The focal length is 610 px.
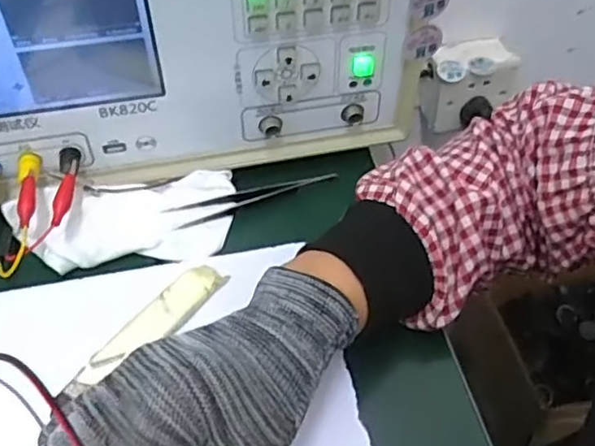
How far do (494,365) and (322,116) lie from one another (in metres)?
0.71

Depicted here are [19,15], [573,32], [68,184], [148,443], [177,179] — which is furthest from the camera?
[573,32]

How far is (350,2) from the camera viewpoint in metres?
0.35

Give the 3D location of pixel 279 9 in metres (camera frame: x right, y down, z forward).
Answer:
(-0.011, -0.127, 0.344)

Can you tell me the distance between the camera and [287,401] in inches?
10.68

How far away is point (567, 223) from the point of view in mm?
329

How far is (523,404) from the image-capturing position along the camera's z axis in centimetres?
98.4

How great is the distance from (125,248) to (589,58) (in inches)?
22.14

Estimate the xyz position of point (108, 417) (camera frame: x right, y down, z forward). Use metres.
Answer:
(-0.075, 0.075, 0.252)

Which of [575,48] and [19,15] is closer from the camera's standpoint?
[19,15]

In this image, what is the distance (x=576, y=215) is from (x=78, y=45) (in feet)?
0.96

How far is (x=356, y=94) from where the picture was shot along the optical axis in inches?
16.12

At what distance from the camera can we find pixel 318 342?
0.29 m

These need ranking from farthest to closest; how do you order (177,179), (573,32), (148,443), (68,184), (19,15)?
(573,32), (177,179), (68,184), (19,15), (148,443)

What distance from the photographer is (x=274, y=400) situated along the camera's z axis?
26.7 centimetres

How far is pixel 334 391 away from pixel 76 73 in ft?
0.77

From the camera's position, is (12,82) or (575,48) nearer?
(12,82)

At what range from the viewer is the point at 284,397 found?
0.27 metres

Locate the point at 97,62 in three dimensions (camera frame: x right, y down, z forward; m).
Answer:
(-0.119, -0.096, 0.351)

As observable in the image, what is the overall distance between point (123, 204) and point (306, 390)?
0.19 m

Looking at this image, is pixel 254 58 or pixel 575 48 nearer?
pixel 254 58

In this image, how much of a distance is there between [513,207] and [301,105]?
0.494ft

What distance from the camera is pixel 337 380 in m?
0.34
